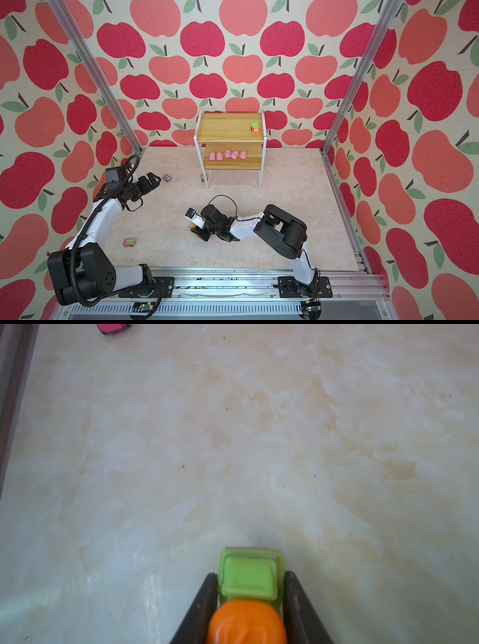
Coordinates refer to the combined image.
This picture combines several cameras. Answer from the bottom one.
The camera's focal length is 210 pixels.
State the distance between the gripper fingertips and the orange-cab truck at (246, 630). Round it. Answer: roughly 3 cm
